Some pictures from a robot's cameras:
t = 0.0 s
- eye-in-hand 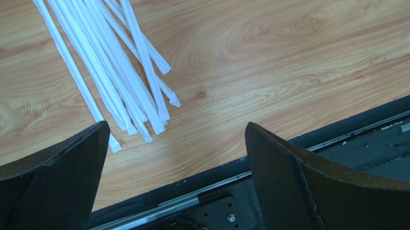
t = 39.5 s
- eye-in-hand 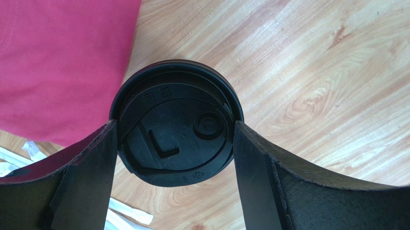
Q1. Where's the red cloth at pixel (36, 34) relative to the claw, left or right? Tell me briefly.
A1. The red cloth at pixel (36, 34)? left.

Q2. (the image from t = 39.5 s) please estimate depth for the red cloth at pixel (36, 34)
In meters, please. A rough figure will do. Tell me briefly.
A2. Somewhere near 0.22 meters.

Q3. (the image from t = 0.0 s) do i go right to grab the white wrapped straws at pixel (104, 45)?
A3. nope

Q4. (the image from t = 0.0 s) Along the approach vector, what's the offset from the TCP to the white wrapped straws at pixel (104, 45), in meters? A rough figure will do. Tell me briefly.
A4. Approx. 0.17 meters.

